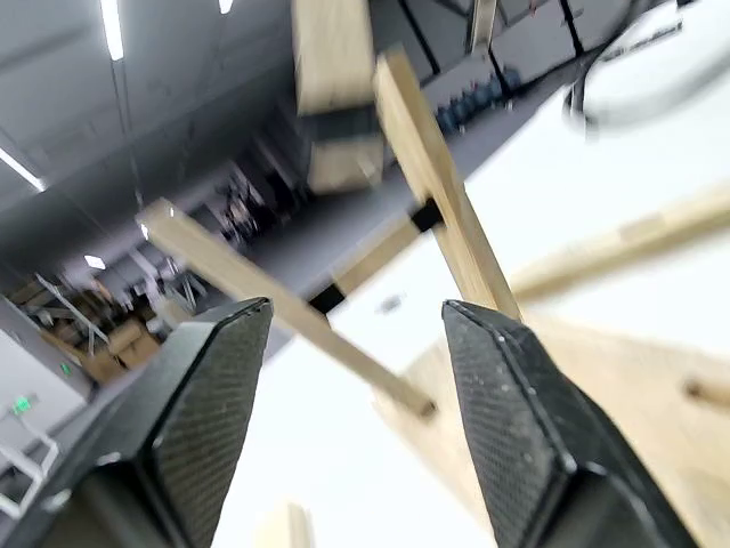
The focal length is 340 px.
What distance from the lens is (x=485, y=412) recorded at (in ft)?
0.238

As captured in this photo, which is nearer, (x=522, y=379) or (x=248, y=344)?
(x=522, y=379)

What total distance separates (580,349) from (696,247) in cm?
14.9

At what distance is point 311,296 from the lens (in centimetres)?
22.6

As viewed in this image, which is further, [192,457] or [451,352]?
[451,352]

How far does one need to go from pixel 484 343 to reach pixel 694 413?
0.169 m

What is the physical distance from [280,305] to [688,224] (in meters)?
0.321

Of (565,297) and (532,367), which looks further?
(565,297)

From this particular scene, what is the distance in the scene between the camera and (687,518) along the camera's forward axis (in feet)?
0.472

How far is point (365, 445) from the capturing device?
29.3 cm

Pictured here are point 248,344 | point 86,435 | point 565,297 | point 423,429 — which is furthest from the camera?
point 565,297

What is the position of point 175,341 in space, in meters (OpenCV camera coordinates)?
(-0.038, 0.010, 0.069)

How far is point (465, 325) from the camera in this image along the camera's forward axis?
0.083 m

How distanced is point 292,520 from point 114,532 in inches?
9.39

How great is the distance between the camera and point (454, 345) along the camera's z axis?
0.307 feet

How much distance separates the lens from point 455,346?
9.2 cm

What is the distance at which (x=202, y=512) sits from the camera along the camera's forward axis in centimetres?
6.4

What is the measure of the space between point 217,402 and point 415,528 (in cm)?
20.3

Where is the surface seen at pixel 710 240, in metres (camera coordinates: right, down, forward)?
(0.267, -0.040, 0.265)

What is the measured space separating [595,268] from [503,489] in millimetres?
295

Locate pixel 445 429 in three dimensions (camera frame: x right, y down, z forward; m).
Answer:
(0.053, 0.090, 0.226)

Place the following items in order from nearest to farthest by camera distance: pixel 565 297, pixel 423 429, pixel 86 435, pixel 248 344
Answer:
pixel 86 435 < pixel 248 344 < pixel 423 429 < pixel 565 297

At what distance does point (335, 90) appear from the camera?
16.7cm
